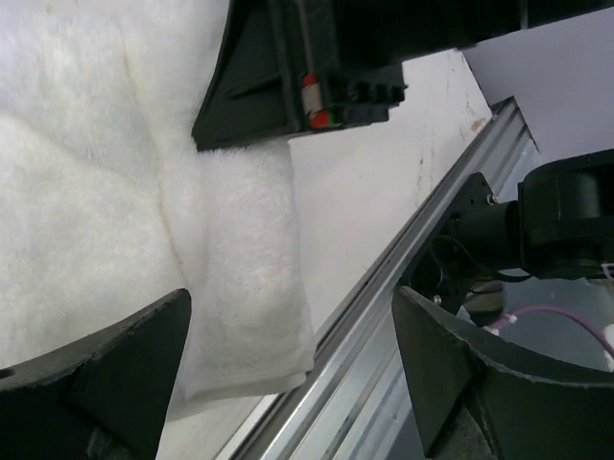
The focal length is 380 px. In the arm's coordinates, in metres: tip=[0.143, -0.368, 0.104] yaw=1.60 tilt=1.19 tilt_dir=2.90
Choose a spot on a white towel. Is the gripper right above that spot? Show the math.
White towel: pixel (118, 216)
Going straight down, the gripper lands at: (263, 299)
Offset right in the picture ≈ -0.057 m
Offset up in the picture ≈ 0.046 m
Picture right, in the arm's axes = (cos(yaw), sin(yaw)) = (cos(1.60), sin(1.60)) = (-0.029, 1.000)
Picture up, in the arm's axes = (-sin(yaw), cos(yaw)) = (-1.000, -0.029)
Move = offset right · picture right + offset up · picture up = -0.057 · (-0.029, 1.000) + 0.046 · (-1.000, -0.029) = (-0.044, -0.058) m
New position = tip + move = (0.143, -0.368) + (-0.044, -0.058) = (0.099, -0.426) m
Distance to move = √((-0.044)² + (-0.058)²) = 0.073 m
Lined up (within 0.02 m)? 0.073 ≥ 0.02, so no
